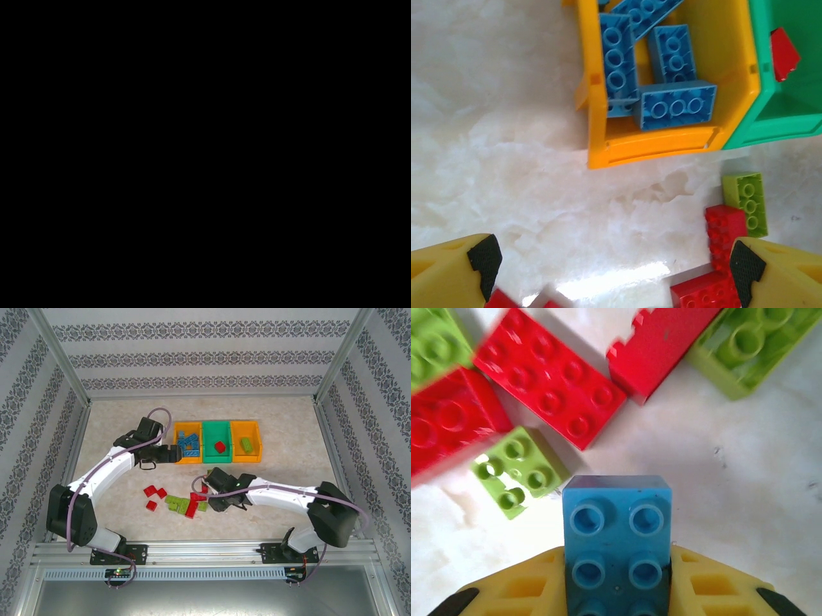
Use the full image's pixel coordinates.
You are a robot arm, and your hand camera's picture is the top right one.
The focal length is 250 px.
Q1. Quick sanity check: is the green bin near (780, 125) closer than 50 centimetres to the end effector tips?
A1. yes

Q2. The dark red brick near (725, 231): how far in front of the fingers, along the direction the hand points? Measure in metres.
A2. about 0.108 metres

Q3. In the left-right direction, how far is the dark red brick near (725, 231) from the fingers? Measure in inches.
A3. right: 4.0 inches

